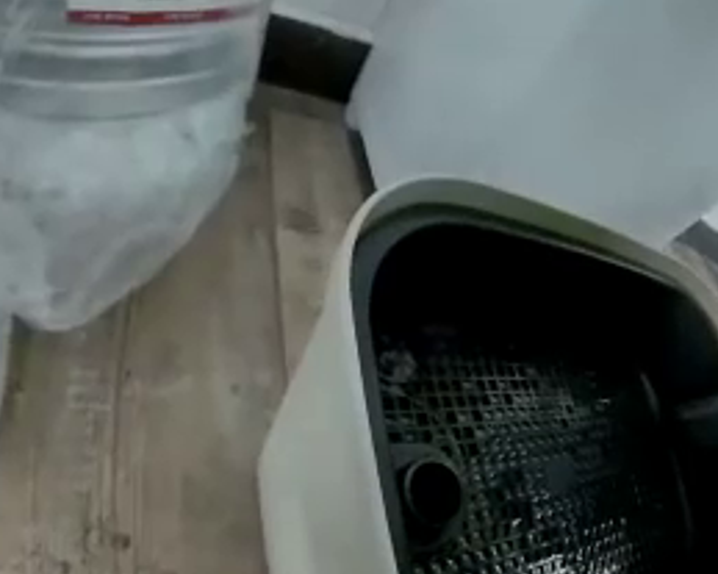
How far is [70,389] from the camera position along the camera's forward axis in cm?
24.0

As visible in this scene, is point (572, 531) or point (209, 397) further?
point (209, 397)

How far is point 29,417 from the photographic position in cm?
22.1

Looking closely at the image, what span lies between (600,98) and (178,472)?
369 millimetres

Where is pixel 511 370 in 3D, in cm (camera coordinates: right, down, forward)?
(7.2, 3.8, 18.7)

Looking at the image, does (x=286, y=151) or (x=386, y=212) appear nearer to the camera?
(x=386, y=212)

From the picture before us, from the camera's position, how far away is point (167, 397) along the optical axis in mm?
258

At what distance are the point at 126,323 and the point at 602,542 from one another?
1.060 ft

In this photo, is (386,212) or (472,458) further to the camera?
(472,458)

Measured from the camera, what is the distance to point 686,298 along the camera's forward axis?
19.0 cm

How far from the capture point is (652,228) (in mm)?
350

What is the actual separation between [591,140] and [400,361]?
0.765 feet

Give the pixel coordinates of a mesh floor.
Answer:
(525, 486)

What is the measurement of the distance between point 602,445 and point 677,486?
0.069 m

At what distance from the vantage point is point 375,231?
0.127 metres

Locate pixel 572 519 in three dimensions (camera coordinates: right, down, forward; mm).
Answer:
(99, 103, 156)

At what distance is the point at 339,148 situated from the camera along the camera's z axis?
456 millimetres

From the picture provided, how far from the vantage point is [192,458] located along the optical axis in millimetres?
240
